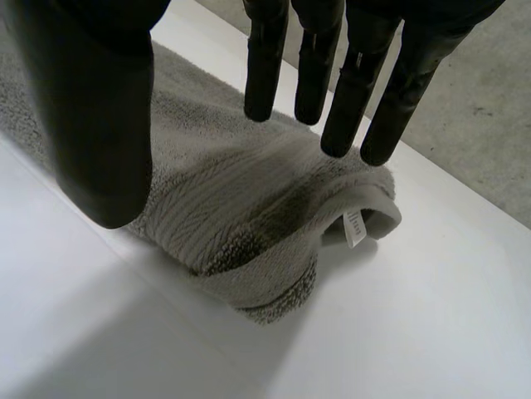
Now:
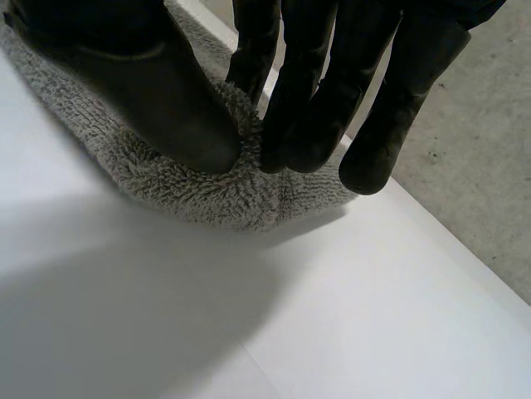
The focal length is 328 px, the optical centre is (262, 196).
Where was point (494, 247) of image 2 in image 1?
[431, 138]
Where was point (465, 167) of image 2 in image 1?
[393, 66]
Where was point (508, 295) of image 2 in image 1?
[443, 179]
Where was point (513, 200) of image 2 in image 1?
[440, 89]
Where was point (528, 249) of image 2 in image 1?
[460, 134]
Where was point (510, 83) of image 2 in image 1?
out of view
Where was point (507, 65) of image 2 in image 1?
out of view
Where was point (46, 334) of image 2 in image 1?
out of view
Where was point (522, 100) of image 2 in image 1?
out of view
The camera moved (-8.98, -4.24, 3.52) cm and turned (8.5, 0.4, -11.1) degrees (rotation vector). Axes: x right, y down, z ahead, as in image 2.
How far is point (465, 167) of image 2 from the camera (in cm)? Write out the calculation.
In image 1: (393, 66)
Lens distortion: small
Corrected for the turn = (393, 66) rotated by (-8.5, -0.4, 11.1) degrees = (402, 145)
Disparity in x = 402 − 465 = -63 px
Pixels from centre = 402 − 262 = 140 px
Depth = (focal length × move right − pixels from centre × move ahead) / disparity = (328 × (-8.98) − 140 × 3.52) / (-63) = (-2945.44 − 492.8) / (-63) = -3438.24 / (-63) = 54.6 cm
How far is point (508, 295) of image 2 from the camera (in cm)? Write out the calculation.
In image 1: (443, 179)
Lens distortion: small
Corrected for the turn = (443, 179) rotated by (-8.5, -0.4, 11.1) degrees = (437, 263)
Disparity in x = 437 − 508 = -71 px
Pixels from centre = 437 − 262 = 175 px
Depth = (focal length × move right − pixels from centre × move ahead) / disparity = (328 × (-8.98) − 175 × 3.52) / (-71) = (-2945.44 − 616) / (-71) = -3561.44 / (-71) = 50.2 cm
